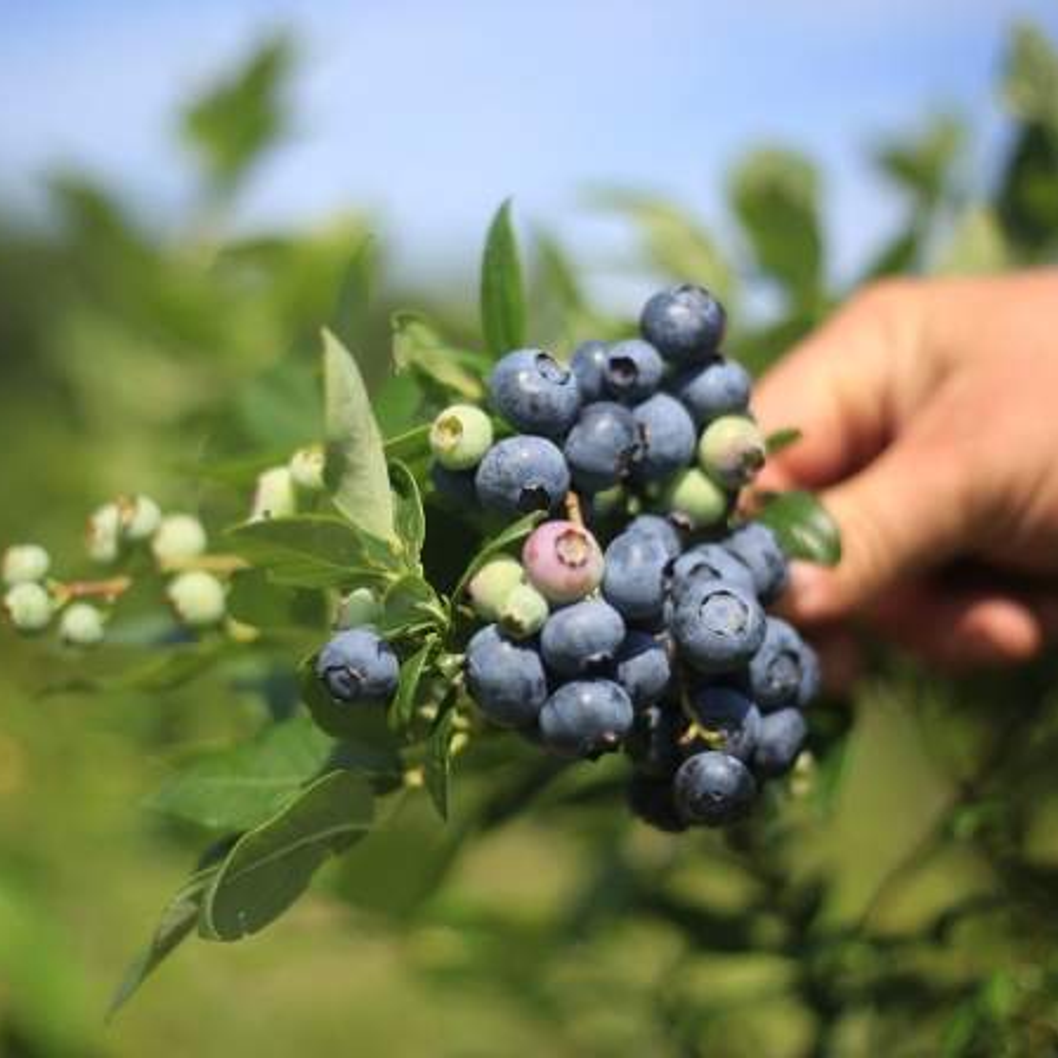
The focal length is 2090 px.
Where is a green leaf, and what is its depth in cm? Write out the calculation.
Location: (355, 447)
Endpoints: (329, 331), (381, 539)
Size in pixels = √((381 - 329)² + (539 - 331)²) = 214 px
True size ≈ 3.4 cm
Depth = focal length × true size / size in pixels = 2090 × 3.4 / 214 = 33.2 cm
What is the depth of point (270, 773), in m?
0.36
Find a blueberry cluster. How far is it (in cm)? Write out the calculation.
Location: (634, 593)
Endpoints: (586, 343), (671, 825)
Size in pixels = √((671 - 586)² + (825 - 343)²) = 489 px
True size ≈ 8.1 cm
Depth = focal length × true size / size in pixels = 2090 × 8.1 / 489 = 34.6 cm
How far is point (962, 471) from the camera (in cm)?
45.6
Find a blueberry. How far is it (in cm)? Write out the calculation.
Location: (506, 678)
Endpoints: (480, 629), (530, 726)
Size in pixels = √((530 - 480)² + (726 - 629)²) = 109 px
True size ≈ 1.7 cm
Depth = focal length × true size / size in pixels = 2090 × 1.7 / 109 = 32.6 cm
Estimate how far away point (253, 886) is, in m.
0.33
